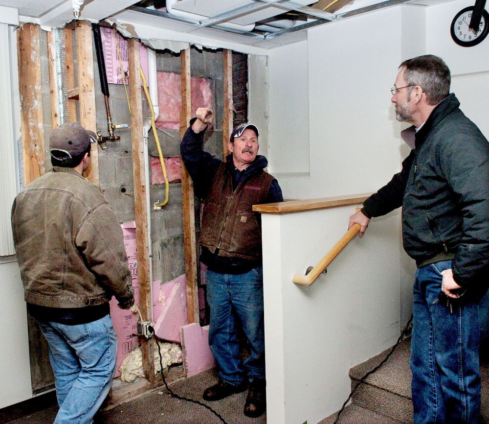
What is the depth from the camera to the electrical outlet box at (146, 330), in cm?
266.2
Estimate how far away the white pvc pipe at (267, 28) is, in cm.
298.6
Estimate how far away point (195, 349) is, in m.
2.94
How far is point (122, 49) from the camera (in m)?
2.57
